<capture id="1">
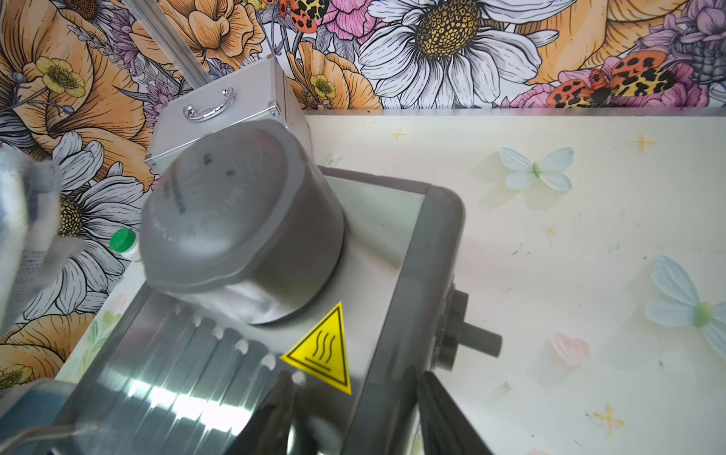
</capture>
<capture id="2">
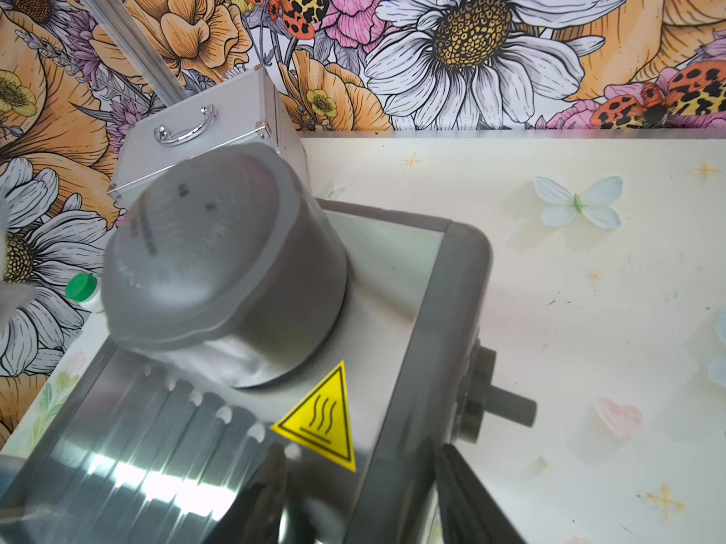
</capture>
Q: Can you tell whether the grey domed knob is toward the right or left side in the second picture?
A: left
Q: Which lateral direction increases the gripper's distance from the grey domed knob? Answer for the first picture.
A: right
